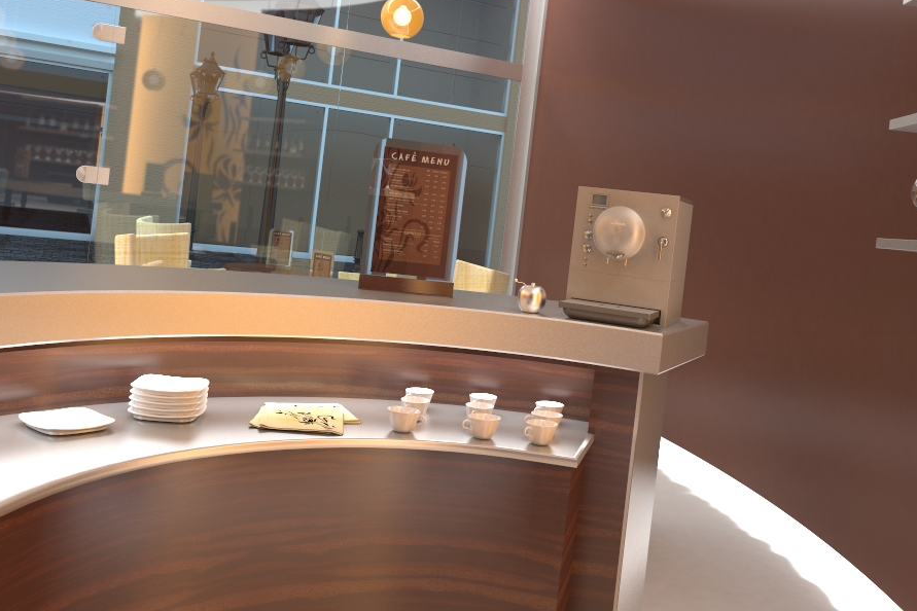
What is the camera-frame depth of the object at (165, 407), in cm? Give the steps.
Opposite edges: (129, 409), (206, 405)
Real size across the line of sight ≈ 16.9 cm
Apparent size = √((206 − 129)² + (409 − 405)²) = 77 px
Focal length ≈ 910 px
Depth = focal length × real size ÷ apparent size = 910 × 16.9 ÷ 77 = 199.7 cm
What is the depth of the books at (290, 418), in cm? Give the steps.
Opposite edges: (250, 420), (342, 428)
Real size across the line of sight ≈ 21.1 cm
Apparent size = √((342 − 250)² + (428 − 420)²) = 92 px
Depth = focal length × real size ÷ apparent size = 910 × 21.1 ÷ 92 = 208.7 cm
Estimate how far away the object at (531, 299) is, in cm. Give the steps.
Opposite edges: (531, 283), (531, 313)
Real size across the line of sight ≈ 7.9 cm
Apparent size = 313 − 283 = 30 px
Depth = focal length × real size ÷ apparent size = 910 × 7.9 ÷ 30 = 239.6 cm
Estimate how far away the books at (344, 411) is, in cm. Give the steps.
Opposite edges: (266, 402), (360, 422)
Real size across the line of sight ≈ 22.8 cm
Apparent size = √((360 − 266)² + (422 − 402)²) = 96 px
Depth = focal length × real size ÷ apparent size = 910 × 22.8 ÷ 96 = 216.1 cm
